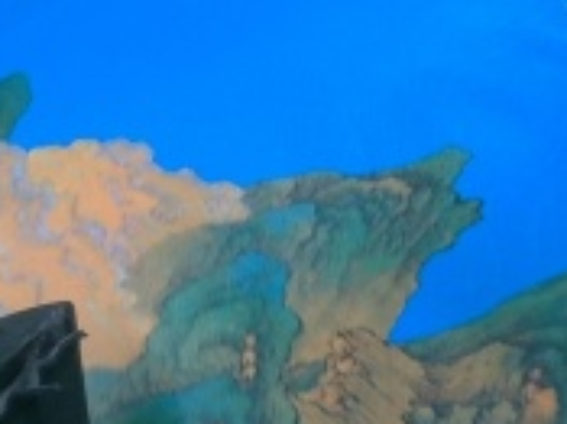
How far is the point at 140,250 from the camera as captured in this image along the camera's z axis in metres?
0.110

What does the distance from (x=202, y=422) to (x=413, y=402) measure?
0.028 meters

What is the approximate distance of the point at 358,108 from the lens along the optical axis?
121 mm

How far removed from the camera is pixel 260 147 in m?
0.119

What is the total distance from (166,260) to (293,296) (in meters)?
0.021

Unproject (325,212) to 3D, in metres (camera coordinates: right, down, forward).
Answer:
(0.007, 0.000, 0.110)

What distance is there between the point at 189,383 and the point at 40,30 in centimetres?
8.1

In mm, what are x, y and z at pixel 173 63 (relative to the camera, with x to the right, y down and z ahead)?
(-20, -27, 133)

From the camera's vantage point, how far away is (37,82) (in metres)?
0.134

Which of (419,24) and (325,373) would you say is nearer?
(325,373)

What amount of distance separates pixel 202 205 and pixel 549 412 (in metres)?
0.060

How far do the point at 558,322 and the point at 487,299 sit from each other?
10 mm

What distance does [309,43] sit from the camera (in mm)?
131

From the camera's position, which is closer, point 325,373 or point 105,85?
point 325,373

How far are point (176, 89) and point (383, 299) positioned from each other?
0.055 m

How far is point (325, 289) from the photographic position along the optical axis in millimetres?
102

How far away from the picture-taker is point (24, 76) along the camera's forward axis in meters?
0.136

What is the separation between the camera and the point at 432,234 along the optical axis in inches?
4.13

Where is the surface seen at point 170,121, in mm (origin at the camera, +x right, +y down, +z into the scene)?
(-19, -15, 124)

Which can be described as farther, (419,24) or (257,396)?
(419,24)

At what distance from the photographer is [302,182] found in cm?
11.3
